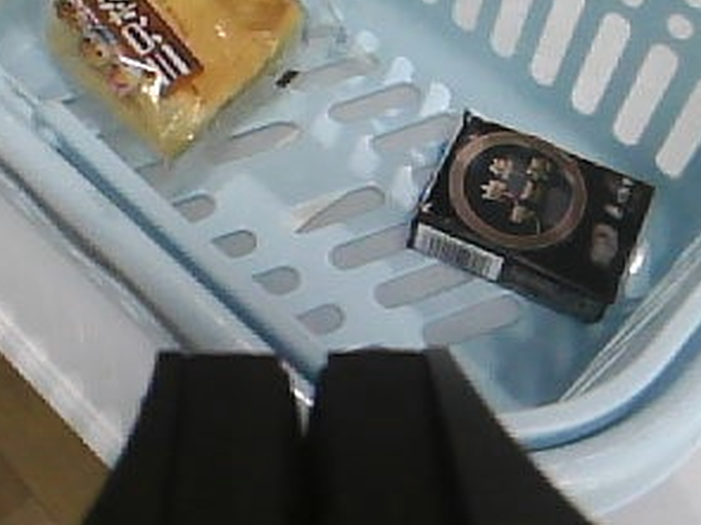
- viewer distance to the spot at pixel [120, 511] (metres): 0.09
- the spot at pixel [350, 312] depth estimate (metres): 0.42
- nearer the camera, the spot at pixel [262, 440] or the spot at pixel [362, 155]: spot at pixel [262, 440]
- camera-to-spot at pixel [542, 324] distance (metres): 0.42
